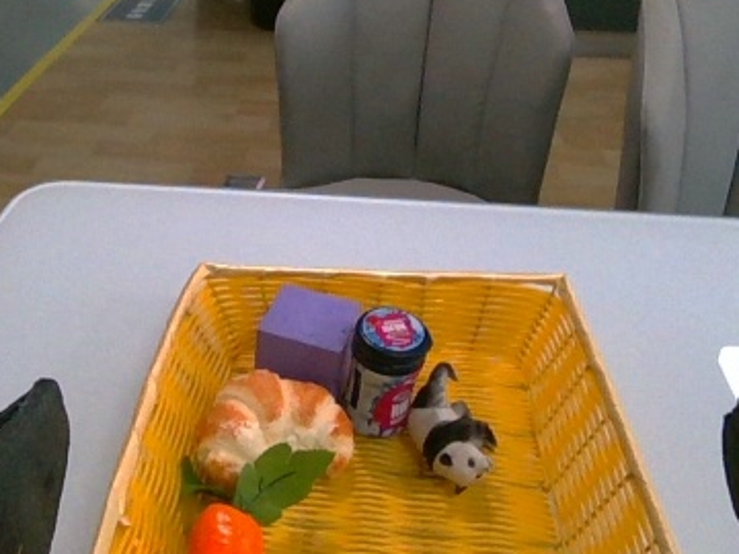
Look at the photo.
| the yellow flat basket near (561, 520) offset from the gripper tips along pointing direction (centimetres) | 26 |
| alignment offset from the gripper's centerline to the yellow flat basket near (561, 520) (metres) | 0.14 to the right; 0.32 down |
